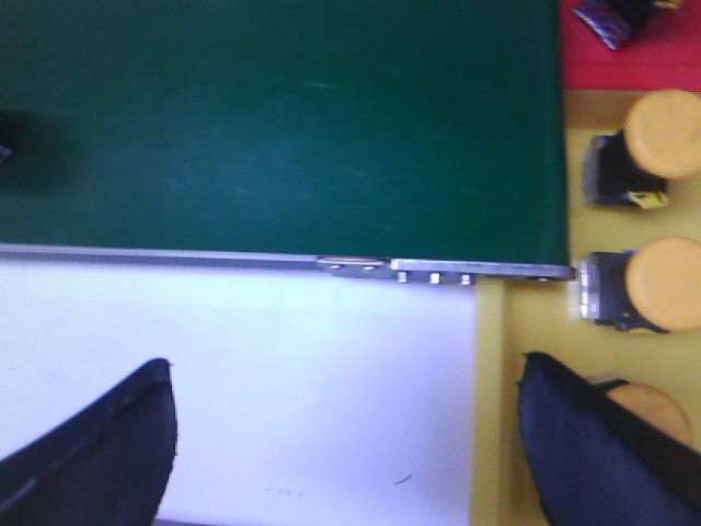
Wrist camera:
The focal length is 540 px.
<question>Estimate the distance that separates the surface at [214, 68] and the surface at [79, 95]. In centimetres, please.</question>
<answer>6.6 centimetres</answer>
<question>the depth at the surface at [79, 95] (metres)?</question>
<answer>0.258 metres</answer>
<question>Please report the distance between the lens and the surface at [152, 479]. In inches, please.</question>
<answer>4.0 inches</answer>
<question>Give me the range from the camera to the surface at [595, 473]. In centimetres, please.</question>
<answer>8.7 centimetres</answer>
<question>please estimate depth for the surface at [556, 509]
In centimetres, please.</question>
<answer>10.1 centimetres</answer>
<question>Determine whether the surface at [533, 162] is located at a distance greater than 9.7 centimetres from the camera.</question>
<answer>yes</answer>
